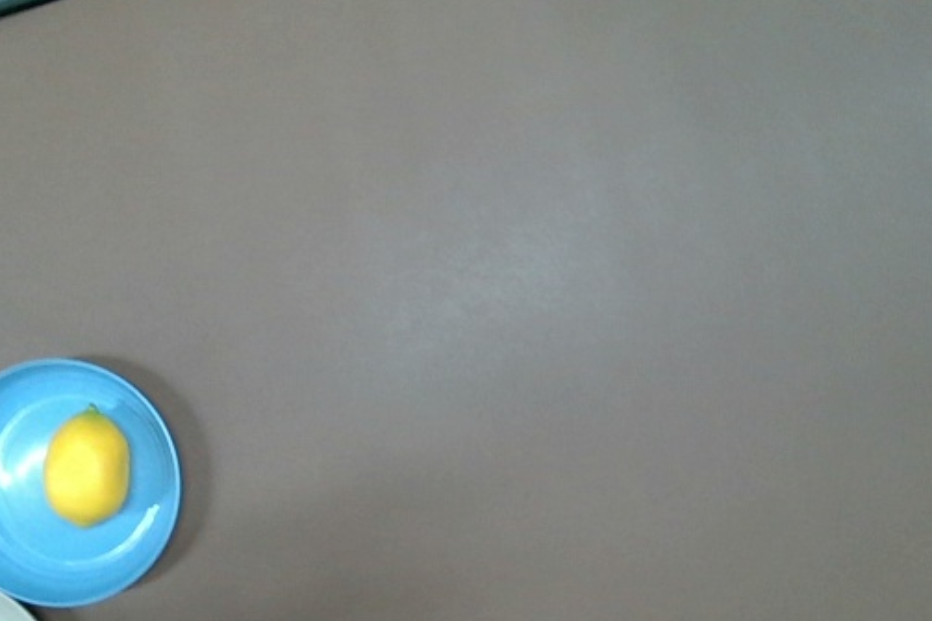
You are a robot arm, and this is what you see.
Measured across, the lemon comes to 2.3 inches.
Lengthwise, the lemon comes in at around 3.5 inches.
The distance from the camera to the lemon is 20.9 inches.
